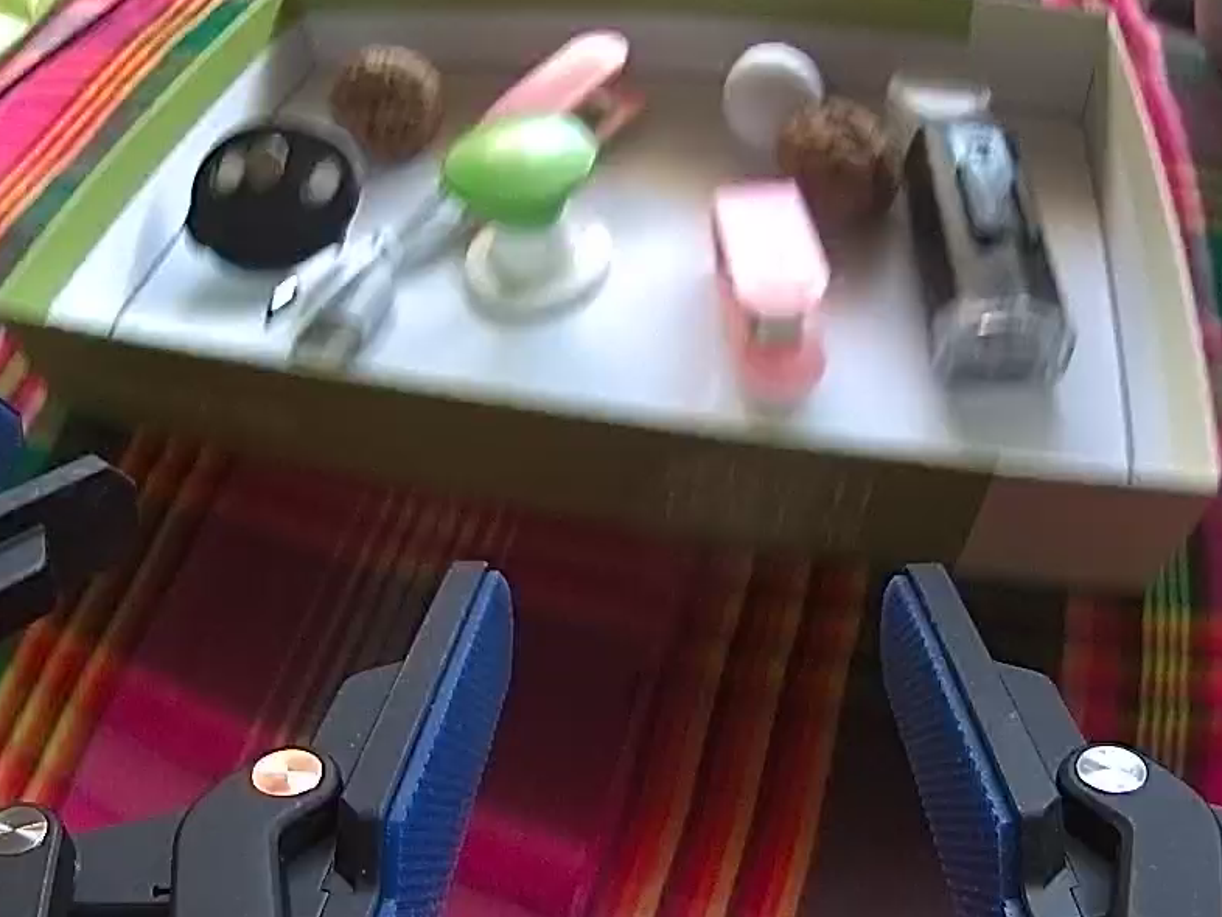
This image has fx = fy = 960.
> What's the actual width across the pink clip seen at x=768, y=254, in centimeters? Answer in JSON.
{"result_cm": 1.9}
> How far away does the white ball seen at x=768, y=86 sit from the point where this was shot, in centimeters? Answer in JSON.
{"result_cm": 22.8}
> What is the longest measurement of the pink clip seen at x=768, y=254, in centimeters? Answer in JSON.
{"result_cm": 4.6}
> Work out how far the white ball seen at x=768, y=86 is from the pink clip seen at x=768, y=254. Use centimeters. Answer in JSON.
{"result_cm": 6.5}
